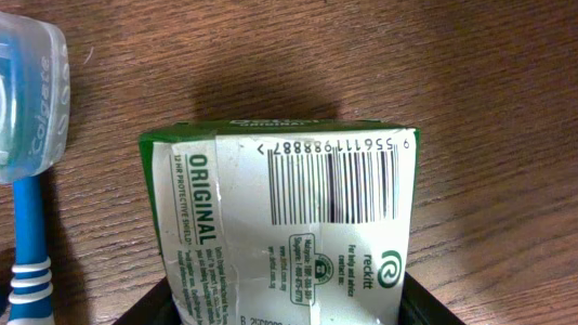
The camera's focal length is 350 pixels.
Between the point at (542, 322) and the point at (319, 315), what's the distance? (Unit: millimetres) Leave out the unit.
85
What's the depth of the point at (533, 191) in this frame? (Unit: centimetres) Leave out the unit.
10.5
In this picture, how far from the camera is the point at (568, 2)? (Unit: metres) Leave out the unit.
0.098
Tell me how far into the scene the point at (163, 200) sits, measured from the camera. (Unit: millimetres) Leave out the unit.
70
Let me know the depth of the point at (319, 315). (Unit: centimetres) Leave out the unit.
7.5
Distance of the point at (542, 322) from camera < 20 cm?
yes
